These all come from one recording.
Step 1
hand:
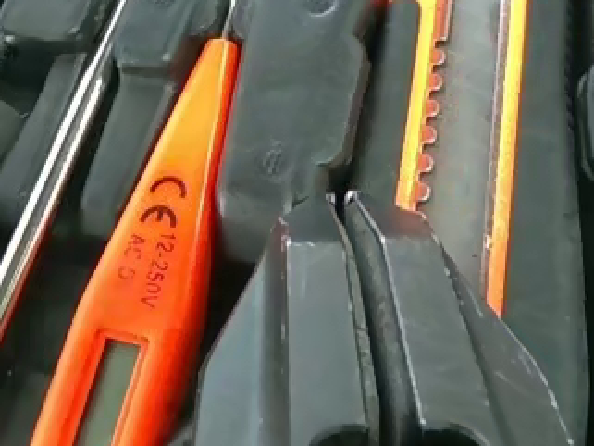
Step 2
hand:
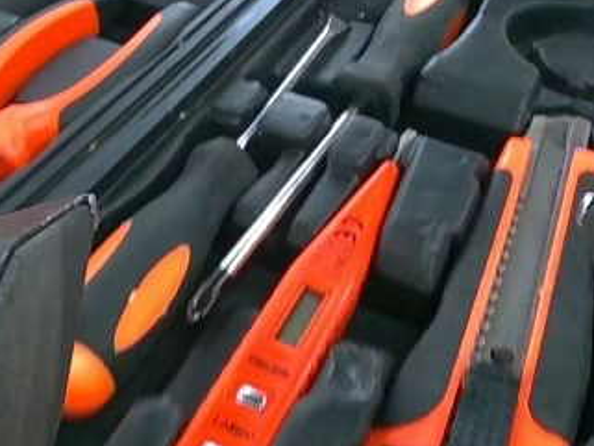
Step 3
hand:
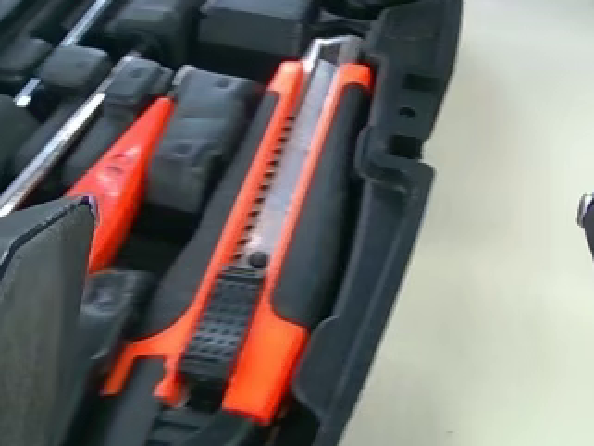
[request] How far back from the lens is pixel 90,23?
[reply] 24.2 centimetres
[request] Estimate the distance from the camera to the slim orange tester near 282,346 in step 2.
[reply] 16.3 centimetres
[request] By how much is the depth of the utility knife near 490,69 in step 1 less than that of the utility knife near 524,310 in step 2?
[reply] 5.7 centimetres
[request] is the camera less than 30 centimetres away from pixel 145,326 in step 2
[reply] Yep
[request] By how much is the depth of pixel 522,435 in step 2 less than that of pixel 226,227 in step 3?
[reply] 3.1 centimetres
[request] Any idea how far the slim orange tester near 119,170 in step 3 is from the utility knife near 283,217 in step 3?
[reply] 4.6 centimetres
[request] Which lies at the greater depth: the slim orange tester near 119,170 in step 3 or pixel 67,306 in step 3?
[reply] The slim orange tester near 119,170 in step 3
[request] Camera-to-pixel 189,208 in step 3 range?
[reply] 19.0 centimetres
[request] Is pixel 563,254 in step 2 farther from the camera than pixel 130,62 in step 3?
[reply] Nope
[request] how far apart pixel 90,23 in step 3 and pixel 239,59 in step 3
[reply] 5.3 centimetres
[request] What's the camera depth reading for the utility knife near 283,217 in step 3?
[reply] 18.4 centimetres
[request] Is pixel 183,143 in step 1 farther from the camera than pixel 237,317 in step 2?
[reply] Nope
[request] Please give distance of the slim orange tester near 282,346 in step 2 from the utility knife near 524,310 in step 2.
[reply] 5.8 centimetres
